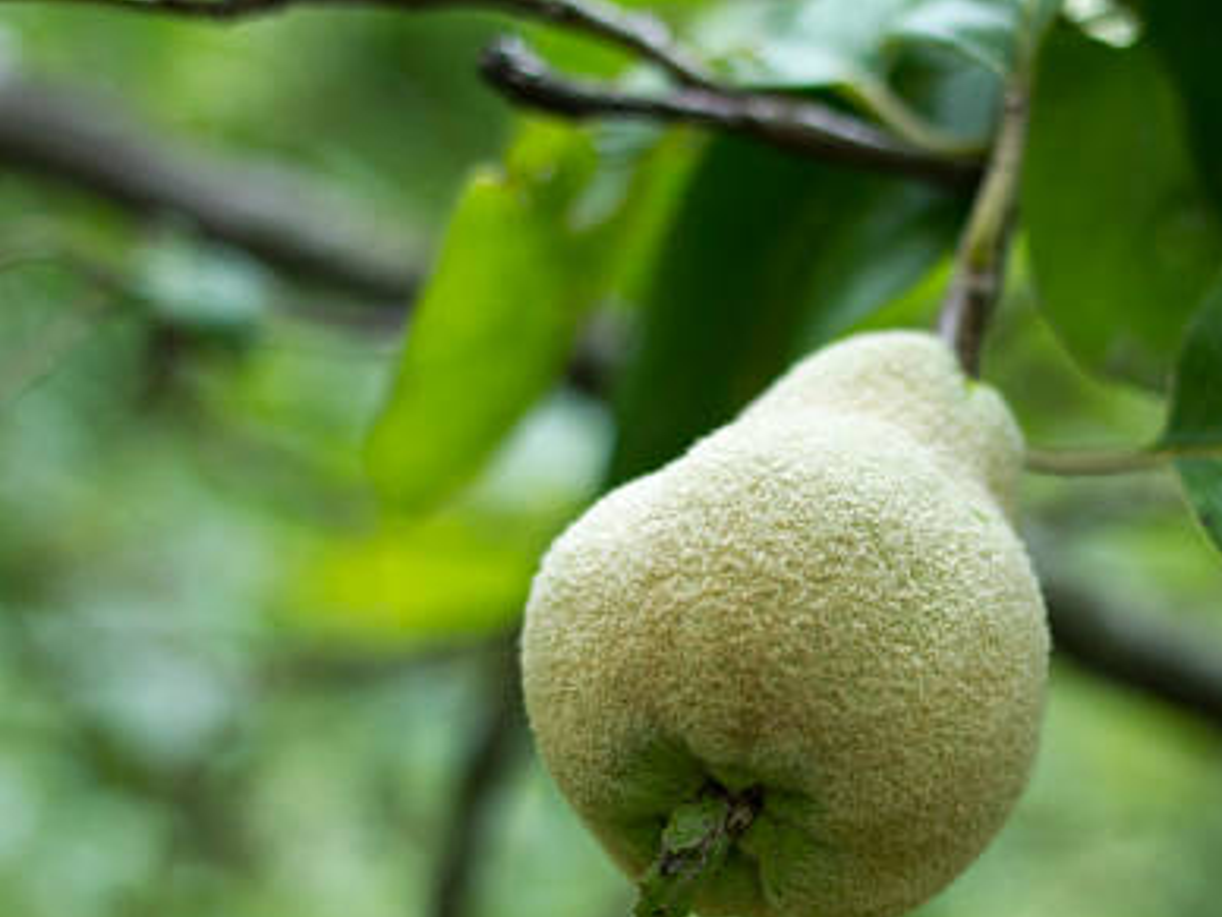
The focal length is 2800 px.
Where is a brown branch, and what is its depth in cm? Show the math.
Position in the image: (725, 115)
Endpoints: (480, 64), (977, 165)
Size in the image = √((977 − 480)² + (165 − 64)²) = 507 px
True size ≈ 6.9 cm
Distance = focal length × true size ÷ size in the image = 2800 × 6.9 ÷ 507 = 38.1 cm
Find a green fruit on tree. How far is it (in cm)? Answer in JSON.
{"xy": [801, 647], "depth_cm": 29.9}
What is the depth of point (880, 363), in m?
0.339
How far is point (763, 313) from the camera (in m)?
0.416
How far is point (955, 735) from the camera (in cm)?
30.2
